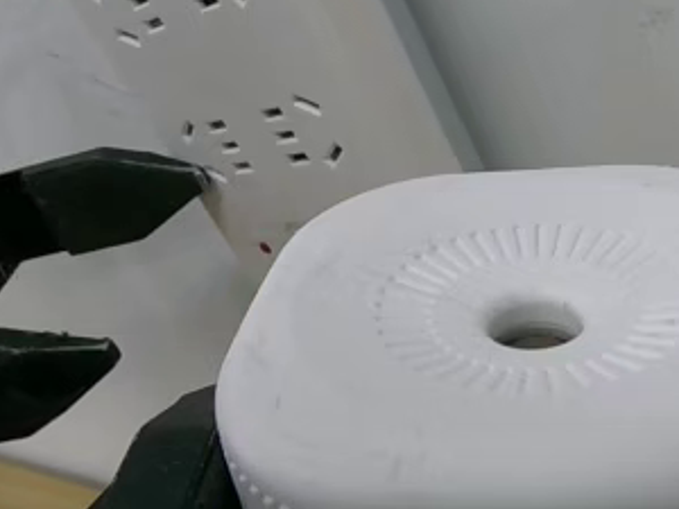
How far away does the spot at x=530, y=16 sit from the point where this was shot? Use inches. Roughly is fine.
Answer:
~9 inches
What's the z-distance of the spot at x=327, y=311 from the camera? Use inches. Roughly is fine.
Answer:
~3 inches
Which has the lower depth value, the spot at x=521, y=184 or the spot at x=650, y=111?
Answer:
The spot at x=521, y=184
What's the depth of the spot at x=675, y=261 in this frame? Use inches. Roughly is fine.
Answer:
~3 inches
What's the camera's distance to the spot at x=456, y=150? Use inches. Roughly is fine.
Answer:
~9 inches
